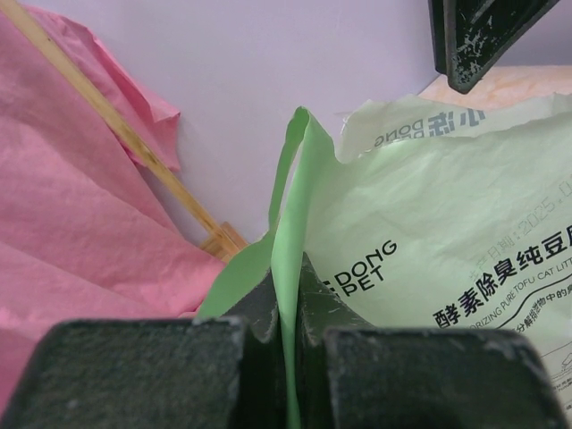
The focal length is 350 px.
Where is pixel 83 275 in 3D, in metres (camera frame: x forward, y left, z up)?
(0.400, 0.239, -0.070)

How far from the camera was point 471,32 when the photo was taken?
170 millimetres

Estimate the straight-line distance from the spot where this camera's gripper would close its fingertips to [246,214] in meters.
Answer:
0.535

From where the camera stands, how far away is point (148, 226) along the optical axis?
469 mm

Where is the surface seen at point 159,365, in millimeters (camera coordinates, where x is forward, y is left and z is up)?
(32, 12, -14)

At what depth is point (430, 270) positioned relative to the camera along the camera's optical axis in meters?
0.156

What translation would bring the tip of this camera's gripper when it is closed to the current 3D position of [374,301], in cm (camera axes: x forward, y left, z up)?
(0.2, -3.6, -1.8)

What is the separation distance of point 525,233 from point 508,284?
0.081 ft

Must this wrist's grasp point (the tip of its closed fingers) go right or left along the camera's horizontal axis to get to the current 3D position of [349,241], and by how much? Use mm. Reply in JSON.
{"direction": "right", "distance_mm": 25}

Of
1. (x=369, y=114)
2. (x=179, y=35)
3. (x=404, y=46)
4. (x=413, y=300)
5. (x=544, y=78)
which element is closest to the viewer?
(x=413, y=300)

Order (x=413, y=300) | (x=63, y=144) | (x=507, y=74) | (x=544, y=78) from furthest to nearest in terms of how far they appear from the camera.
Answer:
(x=507, y=74), (x=544, y=78), (x=63, y=144), (x=413, y=300)

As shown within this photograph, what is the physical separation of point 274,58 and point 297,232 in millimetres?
571

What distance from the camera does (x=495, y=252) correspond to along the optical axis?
0.157 m

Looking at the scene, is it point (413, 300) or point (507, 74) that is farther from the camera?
point (507, 74)

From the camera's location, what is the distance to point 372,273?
0.153m

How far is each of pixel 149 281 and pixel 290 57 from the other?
0.442m

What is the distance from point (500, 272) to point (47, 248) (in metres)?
0.412

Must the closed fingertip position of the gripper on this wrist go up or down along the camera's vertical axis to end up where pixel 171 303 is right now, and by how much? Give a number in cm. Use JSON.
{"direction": "down", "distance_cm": 10.2}

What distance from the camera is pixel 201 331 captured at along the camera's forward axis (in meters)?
0.034

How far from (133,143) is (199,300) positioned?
0.236 m

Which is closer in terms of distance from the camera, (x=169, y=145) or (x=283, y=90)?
(x=169, y=145)

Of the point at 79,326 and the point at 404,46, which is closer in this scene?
the point at 79,326

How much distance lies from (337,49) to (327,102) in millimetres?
97

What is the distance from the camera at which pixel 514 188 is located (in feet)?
0.516

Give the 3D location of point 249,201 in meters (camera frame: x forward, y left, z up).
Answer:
(0.673, 0.078, 0.026)

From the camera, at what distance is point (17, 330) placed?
0.976 feet

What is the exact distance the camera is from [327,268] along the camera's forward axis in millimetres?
150
